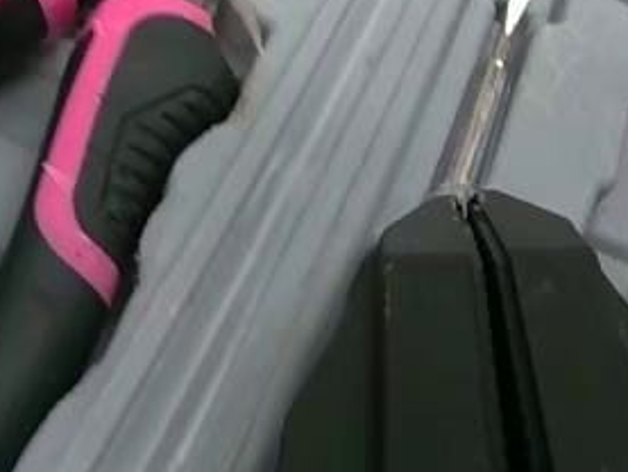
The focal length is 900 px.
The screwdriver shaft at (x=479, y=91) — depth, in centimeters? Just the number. 13.7
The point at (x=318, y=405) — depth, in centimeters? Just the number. 6.8
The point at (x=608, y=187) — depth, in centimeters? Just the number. 13.4
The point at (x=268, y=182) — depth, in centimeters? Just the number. 11.8
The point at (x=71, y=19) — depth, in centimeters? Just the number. 12.9
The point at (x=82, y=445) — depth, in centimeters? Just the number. 9.9
